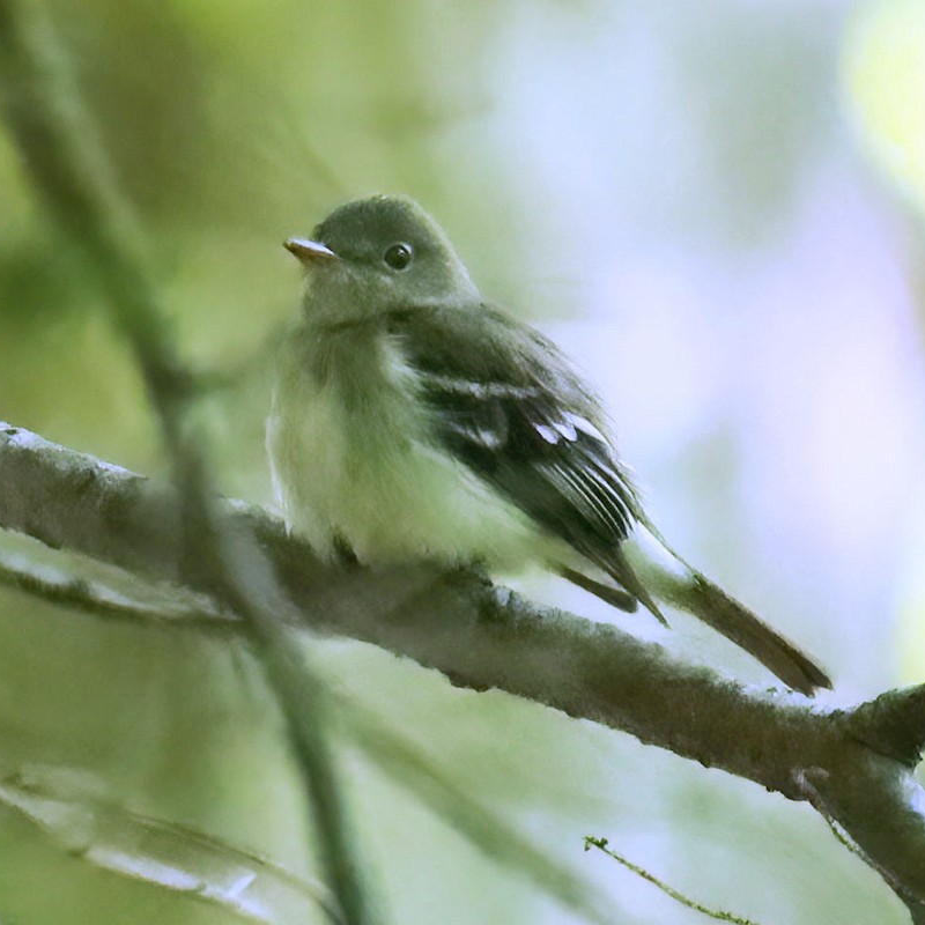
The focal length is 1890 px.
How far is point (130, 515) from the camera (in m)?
0.33
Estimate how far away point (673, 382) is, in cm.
34.0
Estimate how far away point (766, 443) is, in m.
0.34
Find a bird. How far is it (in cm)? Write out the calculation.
Pixel: (458, 431)
Endpoints: (287, 249), (815, 689)
Apparent span = sqrt((815 - 287)^2 + (689 - 249)^2) = 687 px
Physical span: about 12.5 cm
Distance = focal length * physical span / apparent span = 1890 * 12.5 / 687 = 34.4 cm
